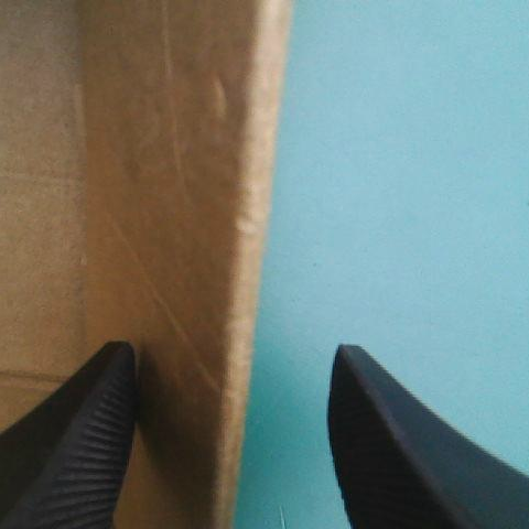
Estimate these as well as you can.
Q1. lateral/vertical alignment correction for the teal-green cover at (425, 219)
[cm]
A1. 8.0 cm right, 0.1 cm up

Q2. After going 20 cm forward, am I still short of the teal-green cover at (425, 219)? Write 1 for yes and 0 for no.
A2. 0

